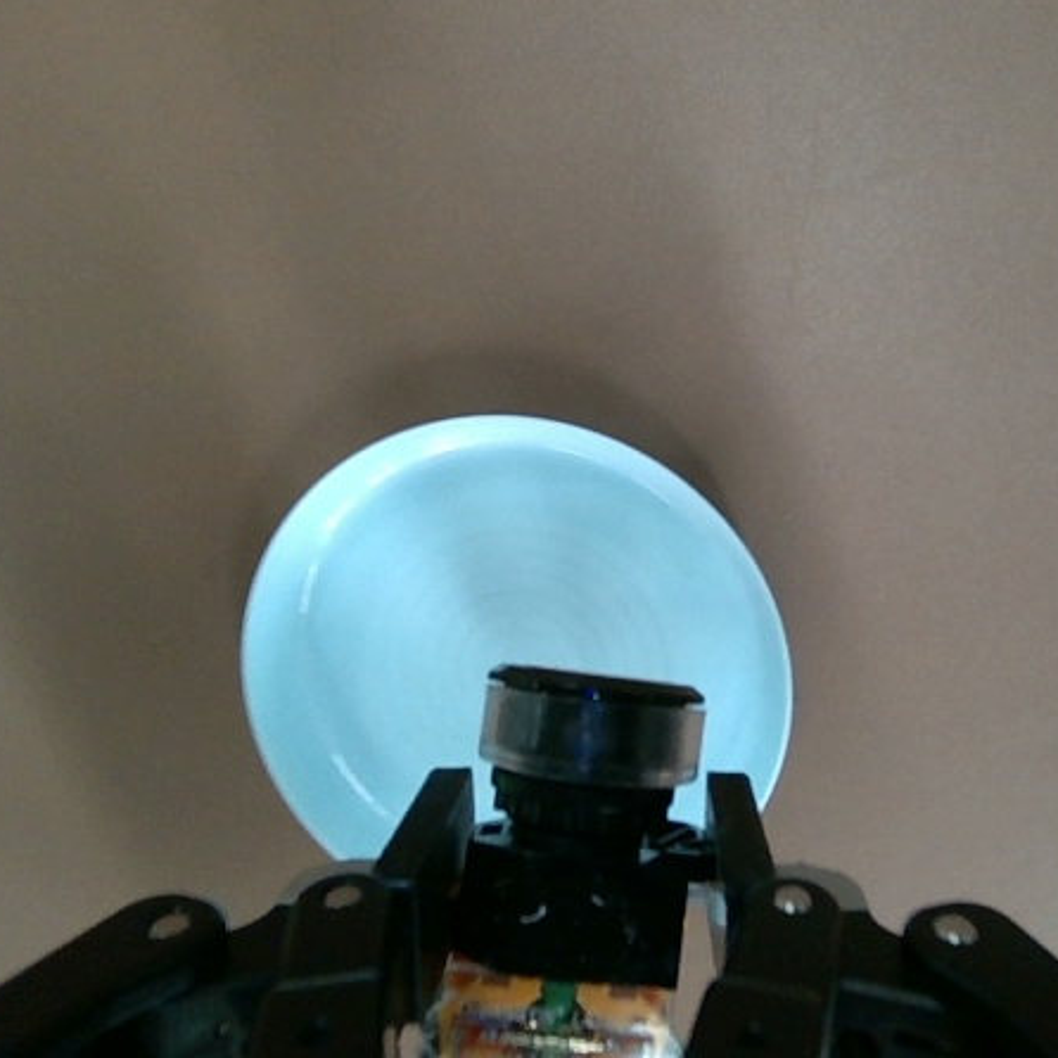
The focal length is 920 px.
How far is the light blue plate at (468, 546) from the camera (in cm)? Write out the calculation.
True size ≈ 17.9 cm
Edges: (242, 661), (766, 589)
Size in the image = √((766 - 242)² + (661 - 589)²) = 529 px
Depth = focal length × true size / size in the image = 920 × 17.9 / 529 = 31.1 cm
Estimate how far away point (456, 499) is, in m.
0.303
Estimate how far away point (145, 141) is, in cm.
29.1
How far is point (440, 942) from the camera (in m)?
0.136
